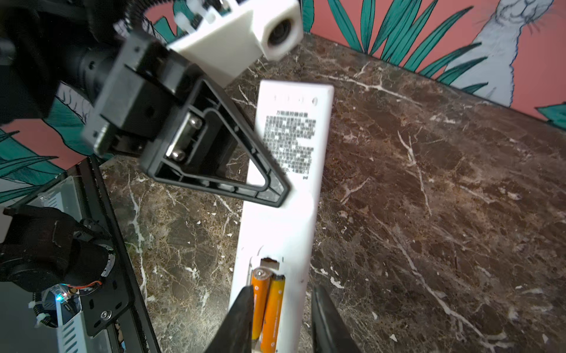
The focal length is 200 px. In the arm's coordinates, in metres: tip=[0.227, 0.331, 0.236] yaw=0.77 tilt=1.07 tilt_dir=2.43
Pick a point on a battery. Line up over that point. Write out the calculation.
Battery: pixel (272, 318)
Spot straight below the gripper: (286, 302)
Error right in the picture ≈ -0.007 m
Error up in the picture ≈ -0.007 m
Picture right, in the arm's axes = (cos(yaw), sin(yaw)) = (cos(0.77), sin(0.77)) = (0.718, 0.696)
Picture up, in the arm's axes = (-sin(yaw), cos(yaw)) = (-0.696, 0.718)
Move = error right · picture right + error up · picture up = -0.007 · (0.718, 0.696) + (-0.007) · (-0.696, 0.718) = (0.000, -0.010) m
Goal = tip + move = (0.227, 0.331) + (0.000, -0.010) = (0.227, 0.321) m
Distance to move = √(0.000² + (-0.010)²) = 0.010 m
Lined up to begin with (within 0.02 m)? 0.010 < 0.02, so yes
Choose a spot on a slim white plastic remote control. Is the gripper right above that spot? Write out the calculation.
Slim white plastic remote control: pixel (293, 111)
Spot straight below the gripper: (286, 302)
Error right in the picture ≈ 0.015 m
Error up in the picture ≈ 0.093 m
Picture right, in the arm's axes = (cos(yaw), sin(yaw)) = (cos(0.77), sin(0.77)) = (0.718, 0.696)
Picture up, in the arm's axes = (-sin(yaw), cos(yaw)) = (-0.696, 0.718)
Move = error right · picture right + error up · picture up = 0.015 · (0.718, 0.696) + 0.093 · (-0.696, 0.718) = (-0.054, 0.077) m
Goal = tip + move = (0.227, 0.331) + (-0.054, 0.077) = (0.173, 0.408) m
Distance to move = √((-0.054)² + 0.077²) = 0.094 m
Lined up (within 0.02 m)? 0.094 ≥ 0.02, so no
